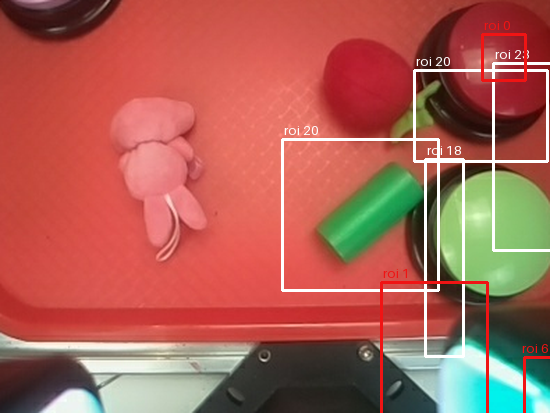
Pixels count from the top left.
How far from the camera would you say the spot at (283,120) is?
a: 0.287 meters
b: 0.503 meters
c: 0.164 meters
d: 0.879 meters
a

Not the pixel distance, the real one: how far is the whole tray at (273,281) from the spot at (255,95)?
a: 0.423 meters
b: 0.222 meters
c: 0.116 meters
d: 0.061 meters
c

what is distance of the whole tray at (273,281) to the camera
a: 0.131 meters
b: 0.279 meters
b

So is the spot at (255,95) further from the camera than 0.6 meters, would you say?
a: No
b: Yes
a

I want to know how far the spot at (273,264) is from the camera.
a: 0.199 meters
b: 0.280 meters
b

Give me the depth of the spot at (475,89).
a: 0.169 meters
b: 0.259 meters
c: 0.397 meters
b

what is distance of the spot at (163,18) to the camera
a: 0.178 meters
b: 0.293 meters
b

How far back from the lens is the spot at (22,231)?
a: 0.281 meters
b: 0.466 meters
a

